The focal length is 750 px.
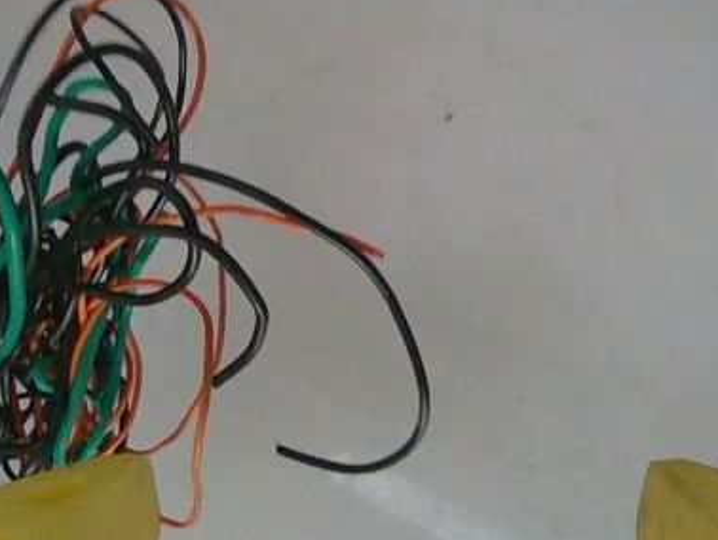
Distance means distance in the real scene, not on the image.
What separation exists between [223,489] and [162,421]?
0.042m

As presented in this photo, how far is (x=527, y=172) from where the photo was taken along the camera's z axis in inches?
9.42

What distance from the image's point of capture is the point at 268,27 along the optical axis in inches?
11.91

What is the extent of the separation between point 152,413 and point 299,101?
145 mm

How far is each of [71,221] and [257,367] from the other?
5.69 inches

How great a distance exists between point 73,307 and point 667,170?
0.166 m

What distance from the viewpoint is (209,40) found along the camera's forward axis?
0.320 metres

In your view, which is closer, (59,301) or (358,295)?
(59,301)

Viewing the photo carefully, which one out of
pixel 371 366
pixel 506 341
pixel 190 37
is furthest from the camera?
pixel 190 37

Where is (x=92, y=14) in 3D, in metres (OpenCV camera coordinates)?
(-0.130, -0.125, 0.362)

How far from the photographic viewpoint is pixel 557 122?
0.234m

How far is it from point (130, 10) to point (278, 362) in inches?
7.33

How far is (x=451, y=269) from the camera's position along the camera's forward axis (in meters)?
0.252

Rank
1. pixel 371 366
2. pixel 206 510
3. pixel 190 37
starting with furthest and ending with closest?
pixel 190 37 → pixel 206 510 → pixel 371 366

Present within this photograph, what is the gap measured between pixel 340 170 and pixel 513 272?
0.079 meters

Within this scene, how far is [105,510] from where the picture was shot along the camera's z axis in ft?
0.271

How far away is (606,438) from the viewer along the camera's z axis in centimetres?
22.2

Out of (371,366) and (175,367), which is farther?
(175,367)

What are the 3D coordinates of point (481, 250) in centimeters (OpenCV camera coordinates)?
(4.1, -0.7, 24.7)

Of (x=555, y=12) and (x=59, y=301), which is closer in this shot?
(x=59, y=301)

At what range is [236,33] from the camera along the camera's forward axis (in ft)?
1.024

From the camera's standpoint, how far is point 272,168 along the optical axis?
29.7cm

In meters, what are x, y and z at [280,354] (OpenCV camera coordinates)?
(-0.030, 0.032, 0.289)
